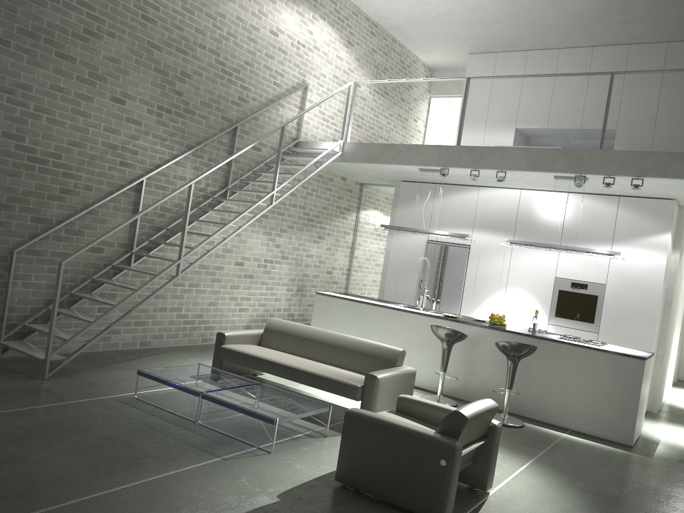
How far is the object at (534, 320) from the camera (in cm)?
757.9
